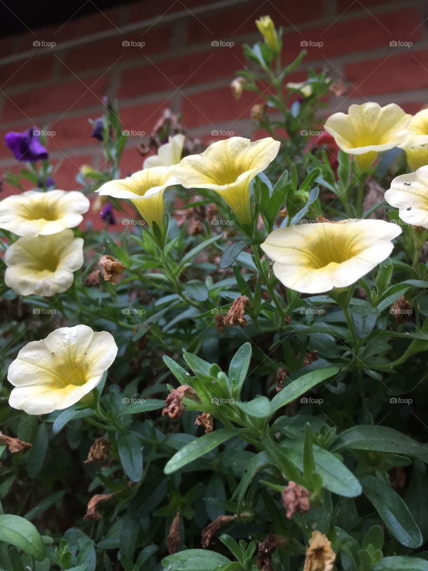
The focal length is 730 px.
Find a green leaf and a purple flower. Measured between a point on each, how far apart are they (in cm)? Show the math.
Green leaf: pixel (199, 448), depth ≈ 16.6 cm
Purple flower: pixel (26, 145), depth ≈ 28.7 cm
Offset across the image ≈ 11.6 cm
Depth offset = 28.7 − 16.6 = 12.1 cm
Straight-line distance = √(offset across the image² + depth offset²) = √(11.6² + 12.1²) = 16.8 cm
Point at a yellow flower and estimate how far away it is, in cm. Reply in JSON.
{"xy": [328, 253], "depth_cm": 17.9}
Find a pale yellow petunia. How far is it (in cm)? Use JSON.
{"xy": [60, 368], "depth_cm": 19.5}
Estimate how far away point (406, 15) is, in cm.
34.3
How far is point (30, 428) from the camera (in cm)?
22.8
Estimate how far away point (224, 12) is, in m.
0.387
